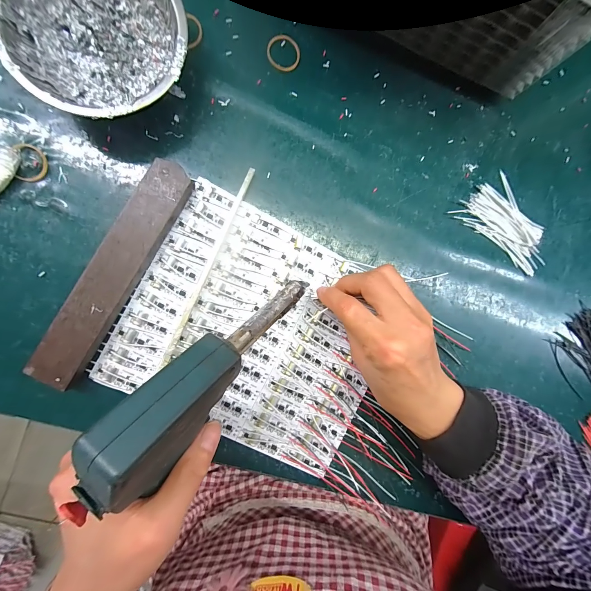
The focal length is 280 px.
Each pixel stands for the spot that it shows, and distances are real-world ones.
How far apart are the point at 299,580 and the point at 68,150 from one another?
372mm

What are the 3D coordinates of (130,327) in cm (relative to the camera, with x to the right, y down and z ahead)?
(-14.3, 2.7, 23.8)

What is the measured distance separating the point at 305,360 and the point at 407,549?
11.34 inches

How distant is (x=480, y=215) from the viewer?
0.283 meters

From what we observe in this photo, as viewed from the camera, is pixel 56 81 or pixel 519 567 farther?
pixel 519 567

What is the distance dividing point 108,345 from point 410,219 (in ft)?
0.996

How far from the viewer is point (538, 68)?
247 millimetres

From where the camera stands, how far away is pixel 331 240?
0.867 ft

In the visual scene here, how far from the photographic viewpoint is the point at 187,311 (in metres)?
0.237

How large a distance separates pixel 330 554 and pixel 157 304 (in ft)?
0.819

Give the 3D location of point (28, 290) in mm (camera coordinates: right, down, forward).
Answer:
(-222, -4, 230)

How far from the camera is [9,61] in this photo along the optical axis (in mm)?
187

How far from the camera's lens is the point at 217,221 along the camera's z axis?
9.77 inches

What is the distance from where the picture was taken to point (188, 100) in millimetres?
242

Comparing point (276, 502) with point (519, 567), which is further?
point (276, 502)

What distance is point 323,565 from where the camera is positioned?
8.26 inches

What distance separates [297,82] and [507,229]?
25.4cm

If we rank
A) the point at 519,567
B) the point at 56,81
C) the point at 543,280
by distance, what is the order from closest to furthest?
the point at 56,81
the point at 519,567
the point at 543,280

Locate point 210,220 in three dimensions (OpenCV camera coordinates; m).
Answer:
(-0.076, -0.066, 0.247)

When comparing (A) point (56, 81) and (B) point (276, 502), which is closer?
(A) point (56, 81)

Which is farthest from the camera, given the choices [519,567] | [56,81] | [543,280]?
[543,280]

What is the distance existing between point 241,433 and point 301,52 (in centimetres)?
35.3

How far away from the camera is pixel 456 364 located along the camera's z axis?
28.5cm
